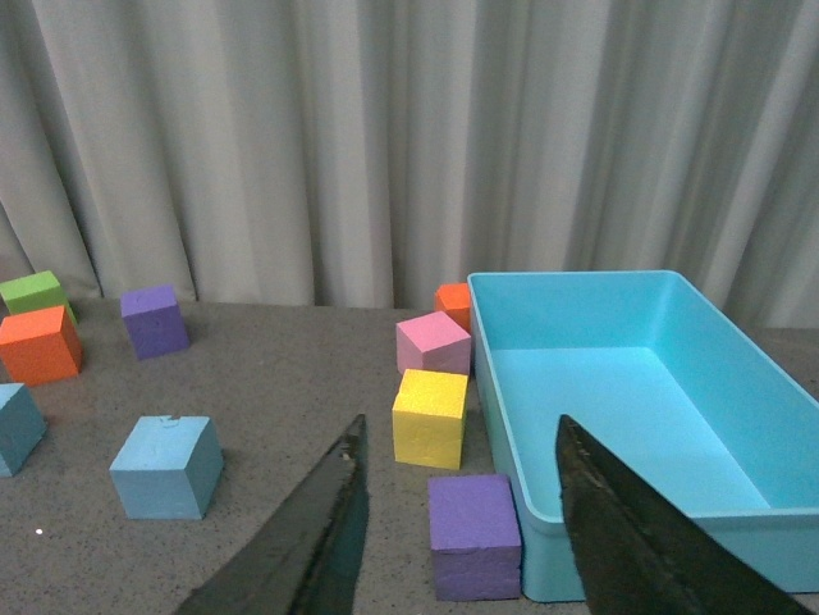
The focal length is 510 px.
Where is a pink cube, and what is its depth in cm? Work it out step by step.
Position in the image: (433, 345)
Edge pixels: (397, 343), (470, 343)
Size in the image = 470 - 397 = 73 px
True size ~ 7.8 cm
Distance from the camera = focal length * true size / size in the image = 510 * 7.8 / 73 = 54.5 cm
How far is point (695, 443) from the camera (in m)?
0.479
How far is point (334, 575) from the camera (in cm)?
7.4
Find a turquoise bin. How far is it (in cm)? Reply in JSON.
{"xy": [630, 352], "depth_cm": 61.0}
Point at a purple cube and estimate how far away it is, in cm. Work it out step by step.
Position in the image: (474, 522)
Edge pixels: (430, 539), (518, 535)
Size in the image = sqrt((518 - 430)**2 + (539 - 535)**2) = 88 px
True size ~ 5.7 cm
Distance from the camera = focal length * true size / size in the image = 510 * 5.7 / 88 = 33.0 cm
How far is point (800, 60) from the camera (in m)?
0.530
